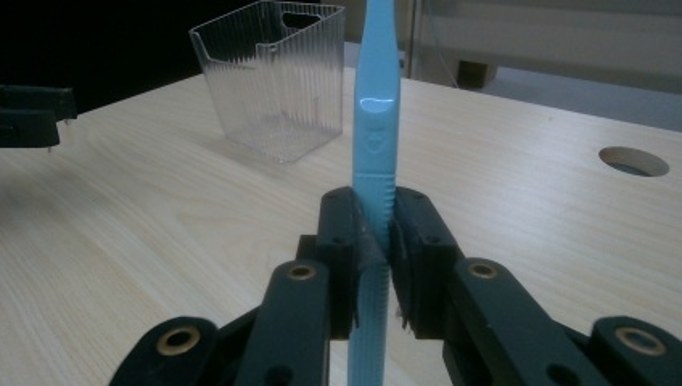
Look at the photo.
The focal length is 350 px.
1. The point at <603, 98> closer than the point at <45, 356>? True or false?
False
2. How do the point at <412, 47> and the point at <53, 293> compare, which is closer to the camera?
point at <53, 293>
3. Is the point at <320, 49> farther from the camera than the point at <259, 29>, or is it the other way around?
point at <259, 29>
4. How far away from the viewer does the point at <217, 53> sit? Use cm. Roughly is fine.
32
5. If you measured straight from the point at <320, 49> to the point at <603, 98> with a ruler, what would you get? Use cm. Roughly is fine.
230
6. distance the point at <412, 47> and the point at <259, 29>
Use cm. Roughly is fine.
145
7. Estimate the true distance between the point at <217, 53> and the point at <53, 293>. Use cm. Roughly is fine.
23
